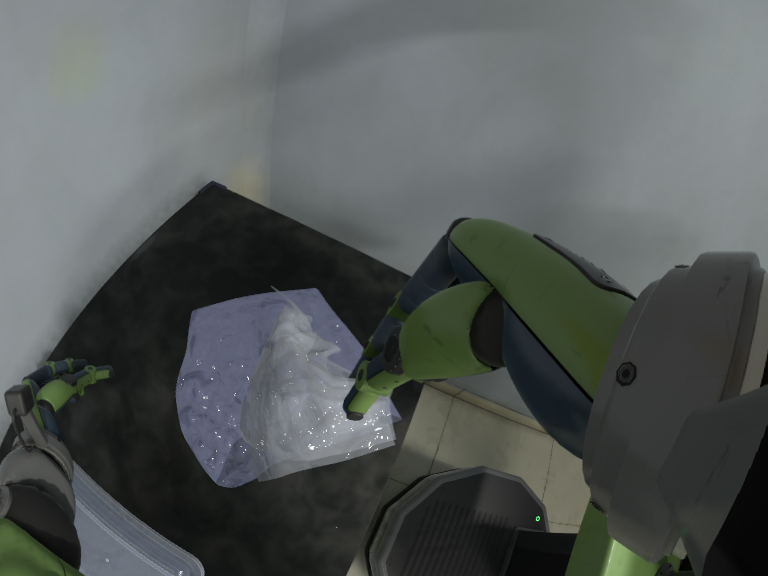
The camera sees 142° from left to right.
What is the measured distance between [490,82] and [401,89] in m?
0.157

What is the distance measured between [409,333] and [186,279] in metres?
0.461

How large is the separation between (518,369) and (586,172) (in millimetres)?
555

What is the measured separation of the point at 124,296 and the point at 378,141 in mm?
543

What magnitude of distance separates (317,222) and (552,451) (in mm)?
1424

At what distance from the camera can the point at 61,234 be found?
26.9 centimetres

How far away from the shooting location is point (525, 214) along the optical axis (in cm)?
56.5

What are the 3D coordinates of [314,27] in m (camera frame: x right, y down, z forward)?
(-0.128, -0.479, 0.420)

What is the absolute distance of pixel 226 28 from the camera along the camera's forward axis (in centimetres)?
36.0

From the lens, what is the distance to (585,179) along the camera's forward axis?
18.02 inches

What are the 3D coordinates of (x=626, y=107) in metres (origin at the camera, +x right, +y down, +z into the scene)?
(0.391, -0.291, 0.333)

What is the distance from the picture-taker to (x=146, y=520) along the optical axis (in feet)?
0.743

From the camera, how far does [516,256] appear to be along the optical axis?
0.080 m

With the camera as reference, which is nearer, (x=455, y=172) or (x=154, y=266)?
(x=154, y=266)

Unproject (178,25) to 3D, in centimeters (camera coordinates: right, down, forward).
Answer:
(-30.8, -39.3, 27.2)

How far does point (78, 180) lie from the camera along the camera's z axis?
0.265 metres

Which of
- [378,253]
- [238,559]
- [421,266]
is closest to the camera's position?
[421,266]

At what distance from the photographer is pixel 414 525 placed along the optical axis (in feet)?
2.301

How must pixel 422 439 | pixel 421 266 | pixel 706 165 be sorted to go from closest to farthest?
pixel 421 266
pixel 706 165
pixel 422 439

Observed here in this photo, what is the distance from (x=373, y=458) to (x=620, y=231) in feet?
1.988

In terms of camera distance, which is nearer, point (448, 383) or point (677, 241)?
point (677, 241)

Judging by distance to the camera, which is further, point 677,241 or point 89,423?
point 677,241

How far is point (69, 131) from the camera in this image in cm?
21.3
